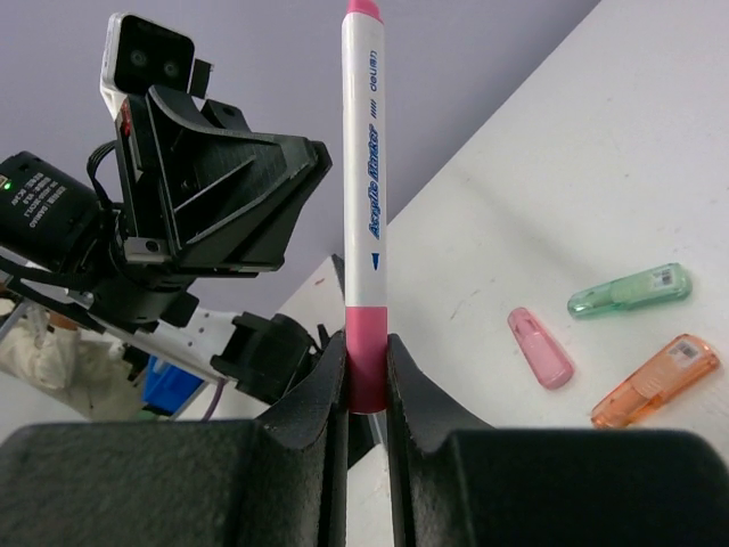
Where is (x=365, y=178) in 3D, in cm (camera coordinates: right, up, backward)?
(-0.2, 2.9, -12.9)

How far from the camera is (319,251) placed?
29.81 inches

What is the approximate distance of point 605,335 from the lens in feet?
1.100

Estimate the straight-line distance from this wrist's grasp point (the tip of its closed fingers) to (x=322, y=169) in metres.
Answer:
0.068

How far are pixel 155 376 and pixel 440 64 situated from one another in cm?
93.8

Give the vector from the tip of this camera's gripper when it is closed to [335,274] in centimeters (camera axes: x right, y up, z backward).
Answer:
(-5.9, 2.8, -56.4)

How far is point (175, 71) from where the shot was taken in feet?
0.859

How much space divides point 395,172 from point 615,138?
34.2cm

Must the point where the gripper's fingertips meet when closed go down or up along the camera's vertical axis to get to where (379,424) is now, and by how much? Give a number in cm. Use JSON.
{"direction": "down", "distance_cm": 13.0}

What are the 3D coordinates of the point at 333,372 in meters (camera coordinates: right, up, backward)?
(-0.010, -0.022, -0.109)

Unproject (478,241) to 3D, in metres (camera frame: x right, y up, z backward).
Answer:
(0.120, 0.045, -0.509)

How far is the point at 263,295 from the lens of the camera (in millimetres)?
776

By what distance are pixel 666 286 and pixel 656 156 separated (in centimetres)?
14.7

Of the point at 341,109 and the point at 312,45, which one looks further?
the point at 341,109

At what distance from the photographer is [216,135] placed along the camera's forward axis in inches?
7.72

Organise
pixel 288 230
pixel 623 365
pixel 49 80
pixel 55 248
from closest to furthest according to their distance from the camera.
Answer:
pixel 288 230 → pixel 55 248 → pixel 623 365 → pixel 49 80

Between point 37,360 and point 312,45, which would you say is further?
point 37,360

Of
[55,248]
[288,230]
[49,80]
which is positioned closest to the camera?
[288,230]

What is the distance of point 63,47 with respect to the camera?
541 mm

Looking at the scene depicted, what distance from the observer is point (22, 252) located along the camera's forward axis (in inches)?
9.97

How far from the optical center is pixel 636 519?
0.097 feet

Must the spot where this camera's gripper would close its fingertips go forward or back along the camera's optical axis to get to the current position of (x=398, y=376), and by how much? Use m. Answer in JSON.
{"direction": "back", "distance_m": 0.044}

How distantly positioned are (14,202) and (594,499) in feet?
1.004

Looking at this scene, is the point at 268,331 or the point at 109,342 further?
the point at 109,342

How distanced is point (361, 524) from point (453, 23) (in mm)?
630

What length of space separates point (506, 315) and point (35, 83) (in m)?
0.628

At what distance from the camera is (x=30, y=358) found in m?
1.349
